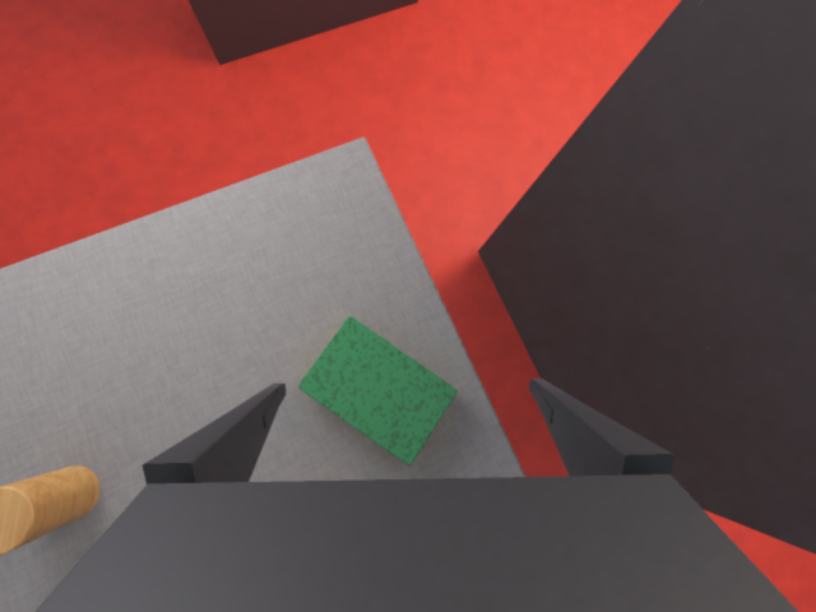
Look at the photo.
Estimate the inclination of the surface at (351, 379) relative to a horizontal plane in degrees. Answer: 0
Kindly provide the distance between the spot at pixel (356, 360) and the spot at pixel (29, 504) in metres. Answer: 0.214
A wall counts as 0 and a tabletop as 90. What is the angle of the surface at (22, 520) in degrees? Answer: 90
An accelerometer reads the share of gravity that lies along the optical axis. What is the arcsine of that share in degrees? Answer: 79
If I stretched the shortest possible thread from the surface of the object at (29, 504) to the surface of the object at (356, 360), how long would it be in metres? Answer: 0.164
